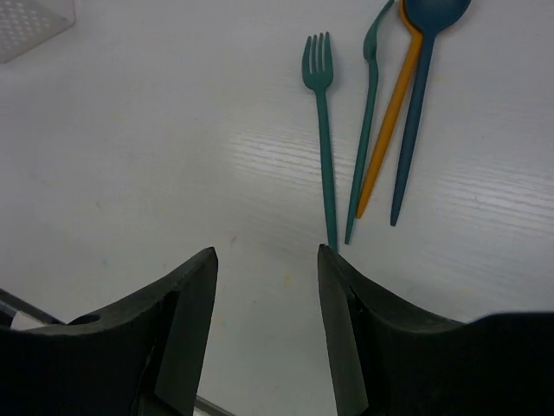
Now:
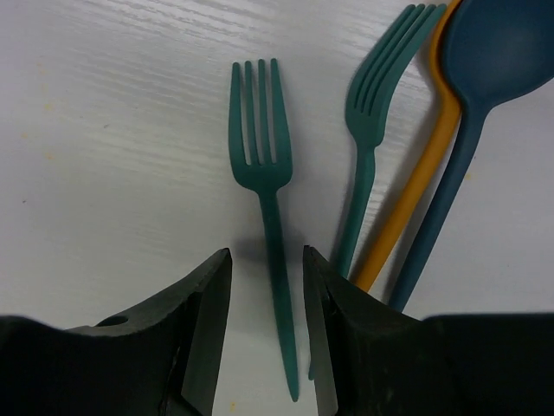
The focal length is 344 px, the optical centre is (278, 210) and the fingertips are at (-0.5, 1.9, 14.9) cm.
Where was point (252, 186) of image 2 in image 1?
[312, 87]
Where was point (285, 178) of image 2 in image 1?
[329, 80]
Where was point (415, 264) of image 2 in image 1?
[407, 144]
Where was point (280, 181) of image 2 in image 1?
[327, 82]
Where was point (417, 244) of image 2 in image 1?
[407, 129]
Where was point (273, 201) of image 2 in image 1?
[324, 98]
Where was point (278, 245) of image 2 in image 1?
[326, 130]
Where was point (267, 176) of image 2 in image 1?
[320, 80]
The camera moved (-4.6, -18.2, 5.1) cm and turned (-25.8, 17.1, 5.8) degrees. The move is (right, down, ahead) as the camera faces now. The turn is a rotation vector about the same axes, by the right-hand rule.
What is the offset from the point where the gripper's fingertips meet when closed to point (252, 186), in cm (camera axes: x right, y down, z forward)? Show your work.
Same point in image 1: (312, 87)
Lens distortion: small
Corrected for the turn = (312, 87) rotated by (25.8, -17.1, -5.8) degrees = (172, -146)
Shift in y = -146 - 186 = -332 px
Pixels from centre = -146 - 210 = -356 px
Depth = (focal length · move down - pixels from centre · move ahead) / shift = (344 · (-18.2) - (-356) · 5.1) / (-332) = (-6260.8 - (-1815.6)) / (-332) = -4445.2 / (-332) = 13.4 cm
Right of the camera = (x - centre x) · depth / focal length = (252 - 278) · 13.4 / 344 = -1.0 cm
Down from the camera = (y - centre y) · depth / focal length = (186 - 210) · 13.4 / 344 = -0.9 cm
Offset = (right, down, depth) - fingertips = (-1.0, -0.9, 13.4) - (-0.5, 1.9, 14.9) = (-0.5, -2.8, -1.5) cm
Would closing now pinch that exact spot? no
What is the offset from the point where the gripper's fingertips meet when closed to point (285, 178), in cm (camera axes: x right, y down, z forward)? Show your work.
Same point in image 1: (329, 80)
Lens distortion: small
Corrected for the turn = (329, 80) rotated by (25.8, -17.1, -5.8) degrees = (195, -156)
Shift in y = -156 - 178 = -334 px
Pixels from centre = -156 - 210 = -366 px
Depth = (focal length · move down - pixels from centre · move ahead) / shift = (344 · (-18.2) - (-366) · 5.1) / (-334) = (-6260.8 - (-1866.6)) / (-334) = -4394.2 / (-334) = 13.2 cm
Right of the camera = (x - centre x) · depth / focal length = (285 - 278) · 13.2 / 344 = 0.3 cm
Down from the camera = (y - centre y) · depth / focal length = (178 - 210) · 13.2 / 344 = -1.2 cm
Offset = (right, down, depth) - fingertips = (0.3, -1.2, 13.2) - (-0.5, 1.9, 14.9) = (0.8, -3.1, -1.7) cm
Would closing now pinch that exact spot? no
